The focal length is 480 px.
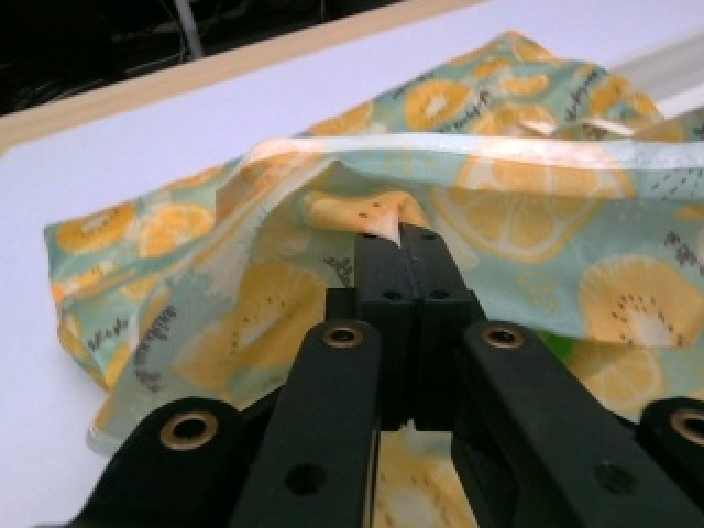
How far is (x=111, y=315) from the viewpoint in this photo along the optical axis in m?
0.229

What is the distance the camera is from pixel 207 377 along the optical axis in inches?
5.28

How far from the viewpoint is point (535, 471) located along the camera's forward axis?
53 mm

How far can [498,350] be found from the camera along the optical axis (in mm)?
72

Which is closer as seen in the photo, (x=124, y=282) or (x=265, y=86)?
(x=124, y=282)

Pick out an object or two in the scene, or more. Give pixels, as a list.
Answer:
- bag (557,221)

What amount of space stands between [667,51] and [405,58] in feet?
0.729

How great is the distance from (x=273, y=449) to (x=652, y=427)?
4.6 cm

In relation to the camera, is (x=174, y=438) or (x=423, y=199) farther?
(x=423, y=199)

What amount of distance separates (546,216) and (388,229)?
5.5 centimetres

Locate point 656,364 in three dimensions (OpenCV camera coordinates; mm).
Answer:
(128, 42, 196)

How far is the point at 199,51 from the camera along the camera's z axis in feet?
5.375

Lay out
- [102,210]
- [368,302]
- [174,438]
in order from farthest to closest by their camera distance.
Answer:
[102,210], [368,302], [174,438]

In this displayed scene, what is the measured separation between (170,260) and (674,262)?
229 mm

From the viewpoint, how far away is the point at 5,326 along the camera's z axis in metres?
0.257

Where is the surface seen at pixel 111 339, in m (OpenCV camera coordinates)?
(-0.111, 0.035, 0.222)

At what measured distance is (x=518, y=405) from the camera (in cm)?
6.0

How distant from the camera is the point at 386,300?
8.3 cm
